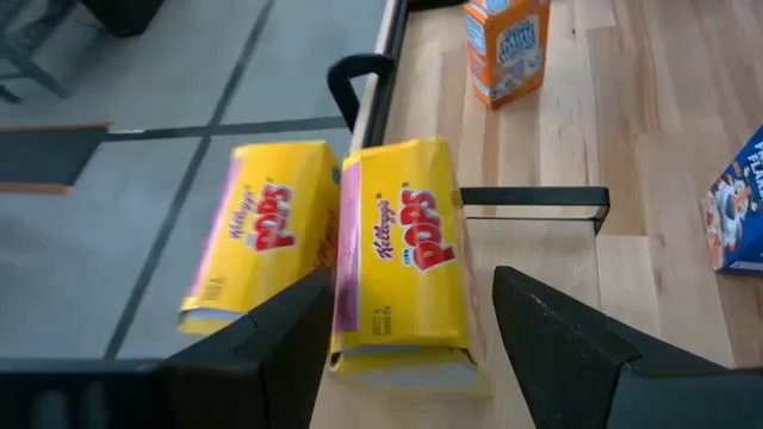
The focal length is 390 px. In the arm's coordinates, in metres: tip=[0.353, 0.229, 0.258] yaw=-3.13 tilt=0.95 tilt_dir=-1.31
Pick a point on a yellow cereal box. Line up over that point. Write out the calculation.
Yellow cereal box: at (407, 339)
Going straight down, the gripper lands at: (419, 285)
Offset right in the picture ≈ -0.003 m
Offset up in the picture ≈ -0.016 m
Picture right, in the arm's axes = (cos(yaw), sin(yaw)) = (cos(-3.13), sin(-3.13)) = (-1.000, -0.012)
Picture up, in the arm's axes = (-sin(yaw), cos(yaw)) = (0.012, -1.000)
Move = offset right * picture right + offset up * picture up = -0.003 * (-1.000, -0.012) + (-0.016) * (0.012, -1.000) = (0.003, 0.016) m
Goal = tip + move = (0.353, 0.229) + (0.003, 0.016) = (0.356, 0.245) m
Length of the move = sqrt(0.003^2 + 0.016^2) = 0.016 m
Lined up to begin with (within 0.02 m)? 0.016 < 0.02, so yes
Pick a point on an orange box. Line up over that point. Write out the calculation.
Orange box: at (507, 23)
Going straight down, the gripper lands at: (419, 285)
Offset right in the picture ≈ 0.066 m
Offset up in the picture ≈ 0.322 m
Picture right, in the arm's axes = (cos(yaw), sin(yaw)) = (cos(-3.13), sin(-3.13)) = (-1.000, -0.012)
Picture up, in the arm's axes = (-sin(yaw), cos(yaw)) = (0.012, -1.000)
Move = offset right * picture right + offset up * picture up = 0.066 * (-1.000, -0.012) + 0.322 * (0.012, -1.000) = (-0.062, -0.323) m
Goal = tip + move = (0.353, 0.229) + (-0.062, -0.323) = (0.291, -0.094) m
Length of the move = sqrt((-0.062)^2 + (-0.323)^2) = 0.329 m
Lined up to begin with (within 0.02 m)? 0.329 >= 0.02, so no
